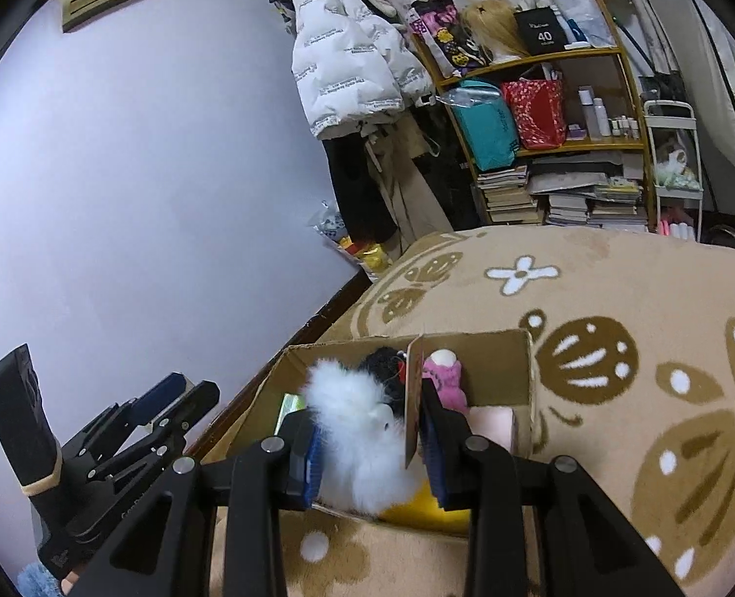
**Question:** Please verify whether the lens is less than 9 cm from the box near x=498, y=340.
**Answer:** no

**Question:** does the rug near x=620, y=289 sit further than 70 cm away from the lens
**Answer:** no

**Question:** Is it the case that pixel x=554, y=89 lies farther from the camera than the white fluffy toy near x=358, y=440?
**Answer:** yes

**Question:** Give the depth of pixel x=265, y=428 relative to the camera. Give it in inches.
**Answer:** Estimated at 10.5 in.

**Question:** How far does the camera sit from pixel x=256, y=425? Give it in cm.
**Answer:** That's 26.1 cm.

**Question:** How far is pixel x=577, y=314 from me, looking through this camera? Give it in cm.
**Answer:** I'd estimate 29.2 cm.

